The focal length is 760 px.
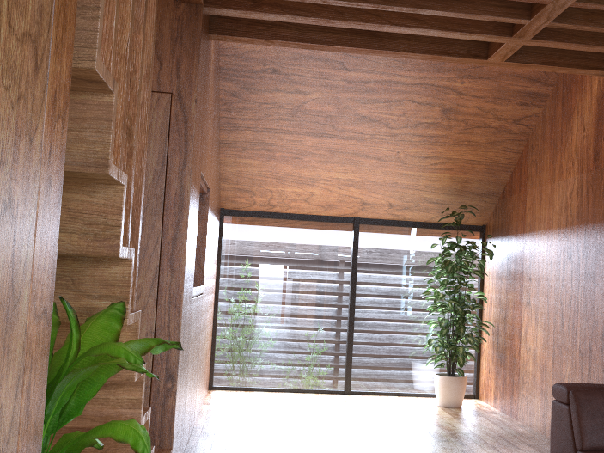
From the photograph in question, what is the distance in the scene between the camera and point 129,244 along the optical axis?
87.5 inches

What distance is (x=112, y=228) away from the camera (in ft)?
6.17

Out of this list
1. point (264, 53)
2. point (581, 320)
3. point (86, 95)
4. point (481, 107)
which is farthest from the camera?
point (481, 107)

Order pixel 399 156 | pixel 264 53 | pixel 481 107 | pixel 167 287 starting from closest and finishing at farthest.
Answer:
pixel 167 287
pixel 264 53
pixel 481 107
pixel 399 156

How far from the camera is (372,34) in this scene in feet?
13.9

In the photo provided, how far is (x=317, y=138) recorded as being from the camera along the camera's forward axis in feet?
19.4

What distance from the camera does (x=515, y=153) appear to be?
5.99 meters

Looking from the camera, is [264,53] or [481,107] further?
[481,107]

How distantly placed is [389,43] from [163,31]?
4.17ft

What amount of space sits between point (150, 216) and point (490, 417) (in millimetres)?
3412

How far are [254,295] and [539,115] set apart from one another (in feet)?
9.26

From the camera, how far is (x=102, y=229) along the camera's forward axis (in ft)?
6.16

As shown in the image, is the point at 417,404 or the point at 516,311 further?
the point at 417,404

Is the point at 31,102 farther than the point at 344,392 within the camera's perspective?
No

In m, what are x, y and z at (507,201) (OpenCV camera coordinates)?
(1.71, -0.21, 6.26)

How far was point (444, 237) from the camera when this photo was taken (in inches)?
254

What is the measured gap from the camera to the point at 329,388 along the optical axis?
667 cm

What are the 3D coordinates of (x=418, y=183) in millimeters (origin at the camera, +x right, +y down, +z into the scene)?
(980, -360, 6337)

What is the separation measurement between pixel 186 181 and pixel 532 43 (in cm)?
193

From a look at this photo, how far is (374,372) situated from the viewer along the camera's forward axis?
6.70 meters

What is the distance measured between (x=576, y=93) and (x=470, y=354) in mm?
2336

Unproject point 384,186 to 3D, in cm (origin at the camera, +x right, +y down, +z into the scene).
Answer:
(69, -33, 638)

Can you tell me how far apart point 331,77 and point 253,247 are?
1.92 meters
